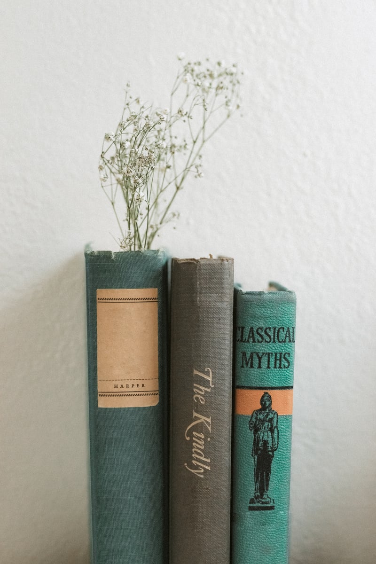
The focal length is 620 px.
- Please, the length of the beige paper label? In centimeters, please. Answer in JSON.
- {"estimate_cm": 5.6}
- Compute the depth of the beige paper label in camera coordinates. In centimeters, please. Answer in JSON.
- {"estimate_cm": 29.8}
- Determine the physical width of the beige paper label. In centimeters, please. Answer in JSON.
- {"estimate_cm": 2.9}
